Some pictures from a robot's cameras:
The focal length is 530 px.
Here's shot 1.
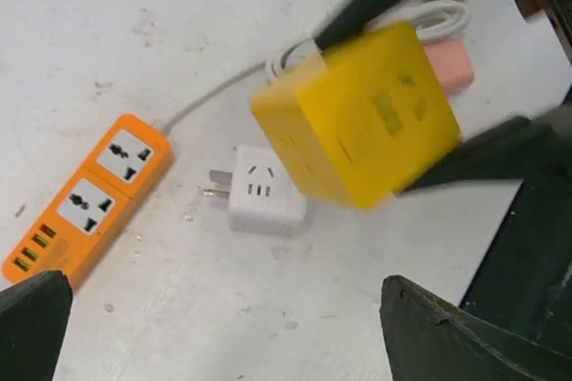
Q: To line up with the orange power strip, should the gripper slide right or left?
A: Left
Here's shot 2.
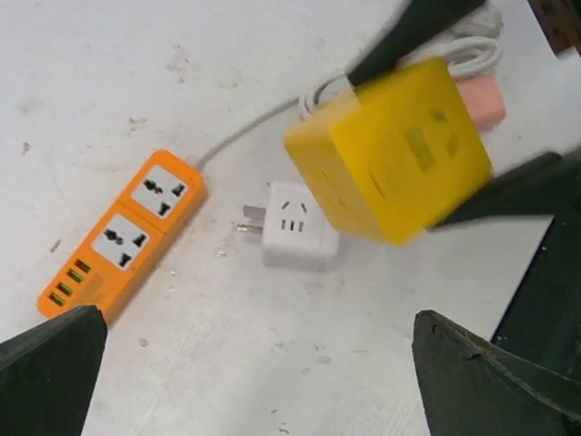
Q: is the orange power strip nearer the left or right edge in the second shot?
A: Left
